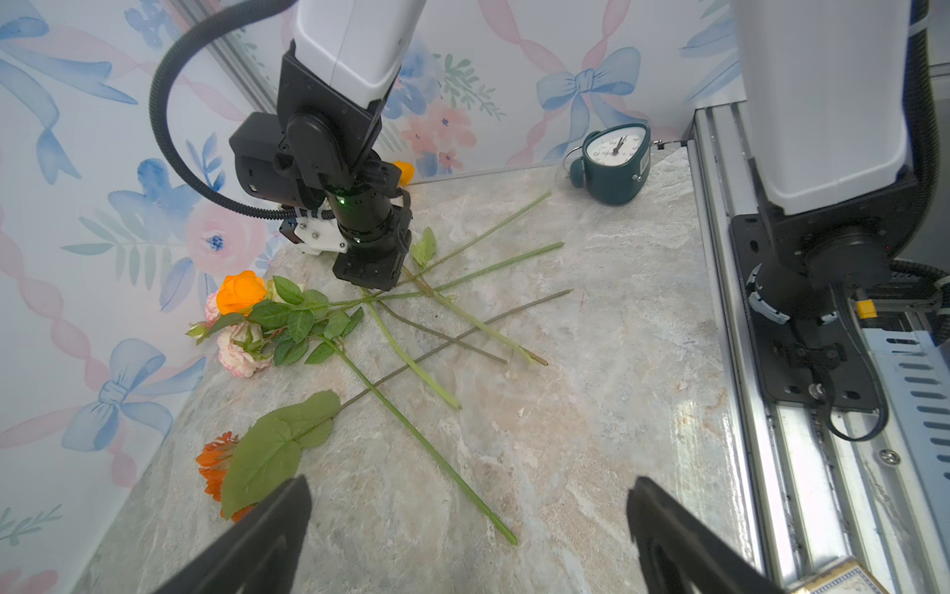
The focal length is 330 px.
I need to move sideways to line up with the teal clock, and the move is 0.178 m right.
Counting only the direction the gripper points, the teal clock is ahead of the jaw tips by 0.374 m.
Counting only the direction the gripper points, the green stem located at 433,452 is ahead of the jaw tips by 0.181 m.
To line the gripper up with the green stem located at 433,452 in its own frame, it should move 0.036 m left and 0.199 m down.
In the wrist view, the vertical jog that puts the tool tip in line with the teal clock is 0.041 m up.
